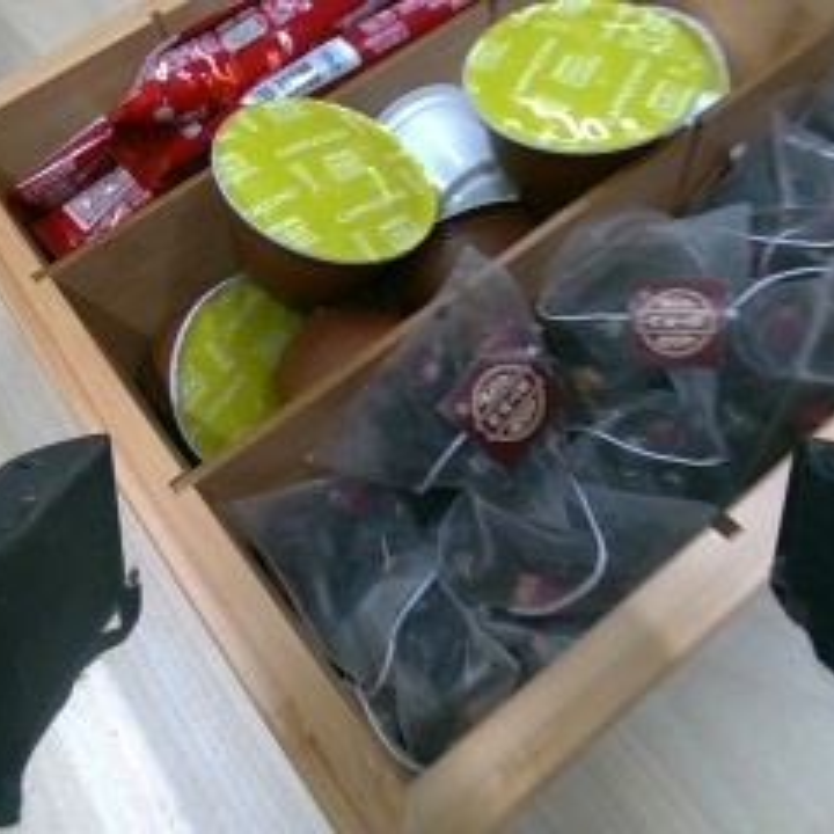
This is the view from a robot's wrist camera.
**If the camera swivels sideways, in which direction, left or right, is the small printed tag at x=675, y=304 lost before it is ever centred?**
left

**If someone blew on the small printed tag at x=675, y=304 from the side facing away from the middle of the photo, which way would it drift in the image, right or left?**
left

